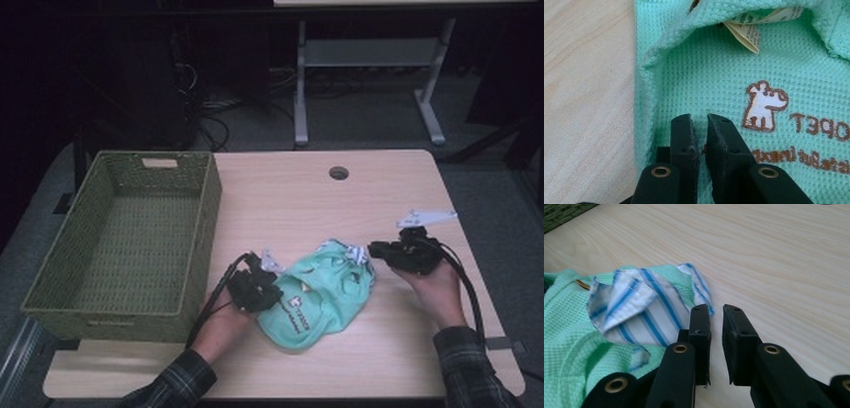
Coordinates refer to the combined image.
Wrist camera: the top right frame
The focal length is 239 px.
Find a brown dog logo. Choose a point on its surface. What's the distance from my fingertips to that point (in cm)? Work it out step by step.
Where the fingertips would meet: at (699, 135), depth ≈ 11.4 cm
Brown dog logo: at (764, 105), depth ≈ 10.1 cm
Forward = object depth − fingertip depth = 10.1 − 11.4 = -1.3 cm
Right of the fingertips ≈ 2.7 cm
Down from the fingertips ≈ -1.3 cm
Straight-line distance = √(forward² + right² + down²) = √((-1.3)² + 2.7² + (-1.3)²) = 3.3 cm
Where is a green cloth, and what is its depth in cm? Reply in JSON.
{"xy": [802, 70], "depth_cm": 10.8}
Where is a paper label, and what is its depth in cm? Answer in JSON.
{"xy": [745, 30], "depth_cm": 10.4}
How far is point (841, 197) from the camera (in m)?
0.093
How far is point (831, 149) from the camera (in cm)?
9.7
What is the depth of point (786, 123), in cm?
9.9
